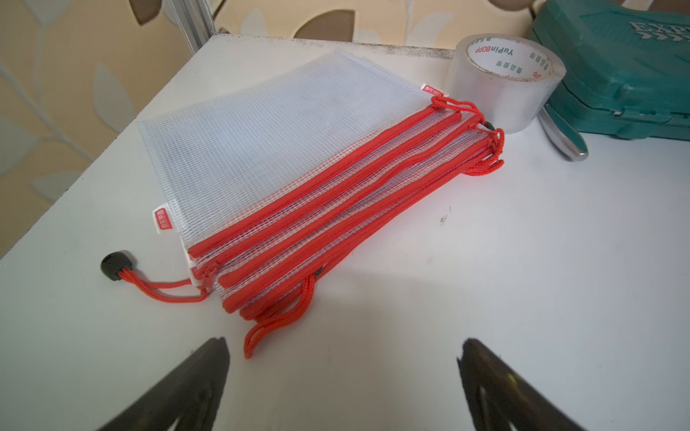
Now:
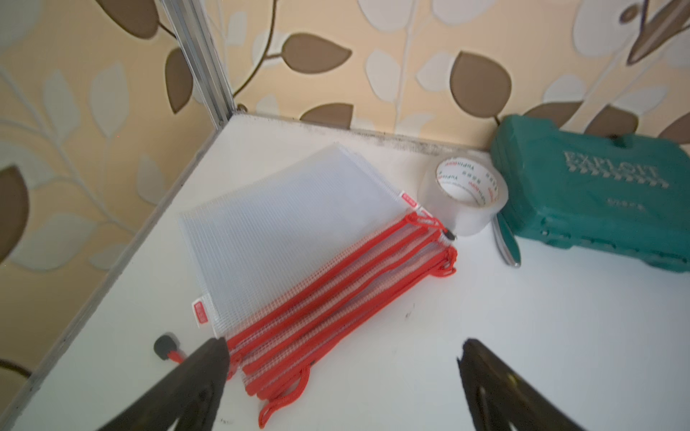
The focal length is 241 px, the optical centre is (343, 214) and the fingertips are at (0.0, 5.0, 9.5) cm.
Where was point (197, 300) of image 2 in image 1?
[160, 207]
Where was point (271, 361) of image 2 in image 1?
[258, 270]
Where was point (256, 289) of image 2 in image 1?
[238, 191]
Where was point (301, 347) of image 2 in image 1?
[300, 252]
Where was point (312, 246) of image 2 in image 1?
[310, 143]
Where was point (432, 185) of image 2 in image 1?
[462, 67]
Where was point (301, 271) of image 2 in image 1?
[298, 169]
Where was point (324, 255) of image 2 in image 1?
[327, 150]
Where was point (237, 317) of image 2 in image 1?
[212, 221]
